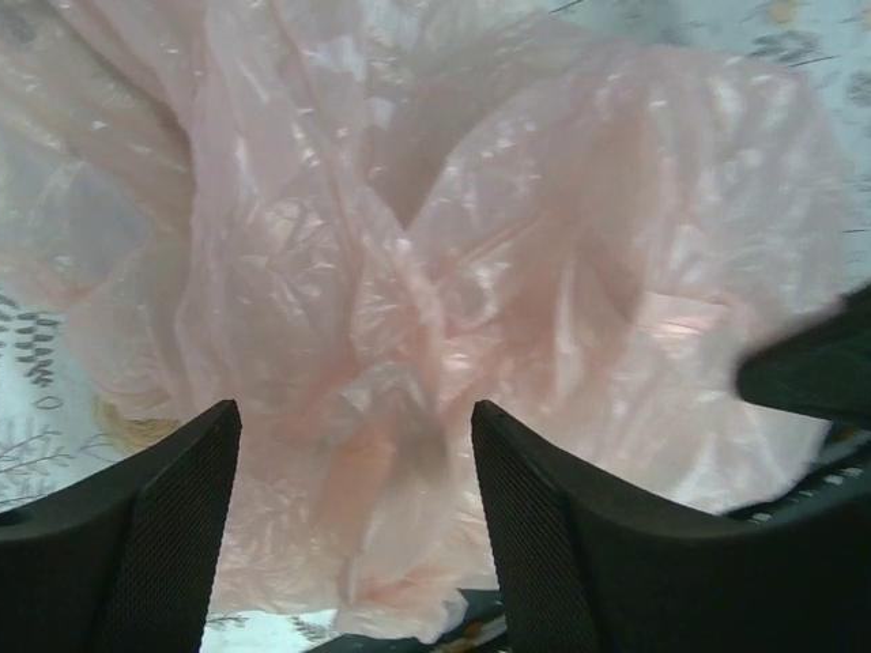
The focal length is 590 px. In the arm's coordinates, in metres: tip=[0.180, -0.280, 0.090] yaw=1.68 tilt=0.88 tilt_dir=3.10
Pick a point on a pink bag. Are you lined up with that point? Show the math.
Pink bag: pixel (437, 216)
Spot straight below the gripper: (352, 401)
Gap right in the picture ≈ 0.025 m
Gap up in the picture ≈ 0.052 m
Picture right, in the arm's axes = (cos(yaw), sin(yaw)) = (cos(1.68), sin(1.68)) = (-0.109, 0.994)
Picture up, in the arm's axes = (-sin(yaw), cos(yaw)) = (-0.994, -0.109)
Move = gap right × picture right + gap up × picture up = 0.025 × (-0.109, 0.994) + 0.052 × (-0.994, -0.109) = (-0.054, 0.019) m
Target = tip + move = (0.180, -0.280) + (-0.054, 0.019) = (0.126, -0.261) m
Distance to move = √((-0.054)² + 0.019²) = 0.057 m
Lined up (within 0.02 m)? 0.057 ≥ 0.02, so no
